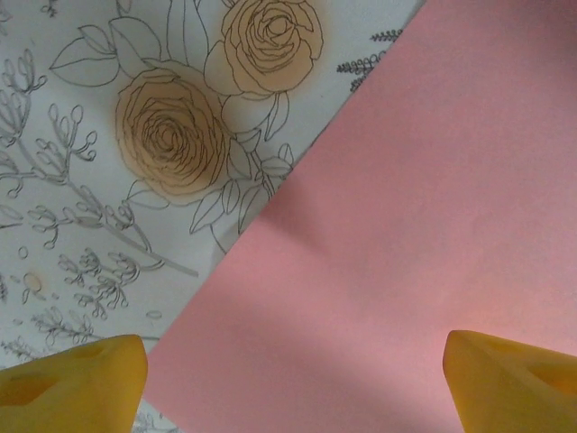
What is the distance between the camera and the spot at (x=261, y=387)?
About 13.0 centimeters.
How far back from the lens is the spot at (x=401, y=363)?
About 11.0 centimeters.
What distance separates the spot at (x=382, y=138) from the camera?
About 8.9 centimeters.
What's the distance to the spot at (x=288, y=142) from the camera position?
About 9.7 centimeters.
